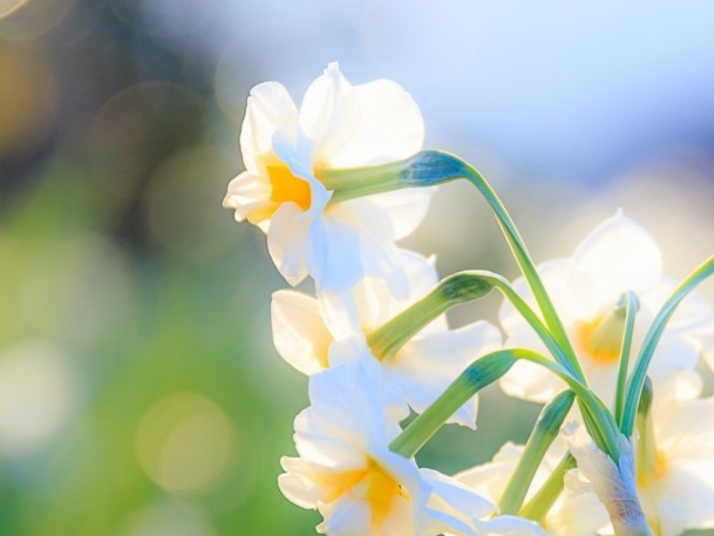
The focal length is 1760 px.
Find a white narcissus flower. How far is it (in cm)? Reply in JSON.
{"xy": [317, 150], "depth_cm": 27.5}
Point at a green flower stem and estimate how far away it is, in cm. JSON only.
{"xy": [443, 174], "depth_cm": 27.3}
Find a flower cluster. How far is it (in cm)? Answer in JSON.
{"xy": [539, 354], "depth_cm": 25.6}
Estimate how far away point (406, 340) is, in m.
0.273
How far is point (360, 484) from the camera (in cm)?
25.5
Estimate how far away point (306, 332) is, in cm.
27.8
